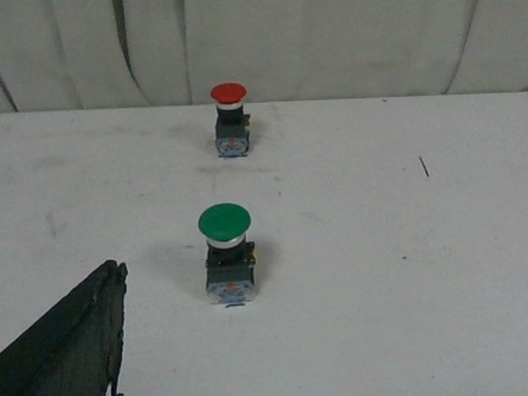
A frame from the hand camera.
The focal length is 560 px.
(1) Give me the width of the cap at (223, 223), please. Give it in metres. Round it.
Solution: Approx. 0.04 m
